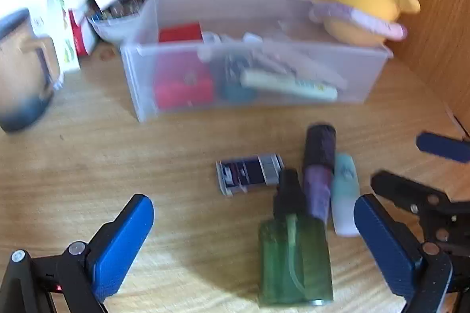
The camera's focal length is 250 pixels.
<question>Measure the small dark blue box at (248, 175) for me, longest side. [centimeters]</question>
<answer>It comes to about 5.1 cm.</answer>
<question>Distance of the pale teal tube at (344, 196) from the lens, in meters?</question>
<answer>0.166 m or so.</answer>
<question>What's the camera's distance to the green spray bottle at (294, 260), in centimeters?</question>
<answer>10.7 cm or so.</answer>
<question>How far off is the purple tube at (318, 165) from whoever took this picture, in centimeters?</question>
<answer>Looks like 17.3 cm.</answer>
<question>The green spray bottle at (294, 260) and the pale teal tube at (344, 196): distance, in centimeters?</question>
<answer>It comes to 7.6 cm.</answer>
